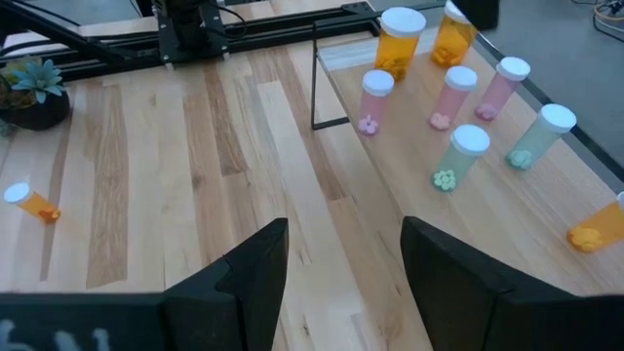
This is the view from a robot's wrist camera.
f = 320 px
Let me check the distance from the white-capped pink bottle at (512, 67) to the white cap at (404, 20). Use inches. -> 4.4
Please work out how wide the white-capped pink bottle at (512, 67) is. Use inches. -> 0.9
